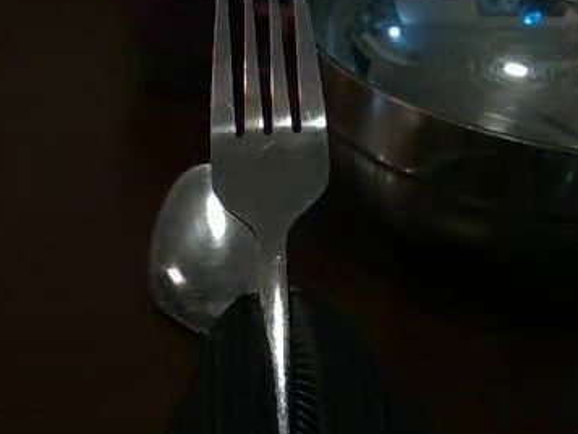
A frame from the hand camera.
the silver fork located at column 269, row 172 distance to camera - 5.0 in
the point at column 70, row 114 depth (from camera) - 11.5 in
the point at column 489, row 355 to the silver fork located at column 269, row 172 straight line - 4.4 in
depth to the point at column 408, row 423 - 3.2 in
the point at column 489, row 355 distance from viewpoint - 8.1 in
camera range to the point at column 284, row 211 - 4.9 in
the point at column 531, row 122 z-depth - 10.9 in
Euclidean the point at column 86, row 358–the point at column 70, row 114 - 5.7 in
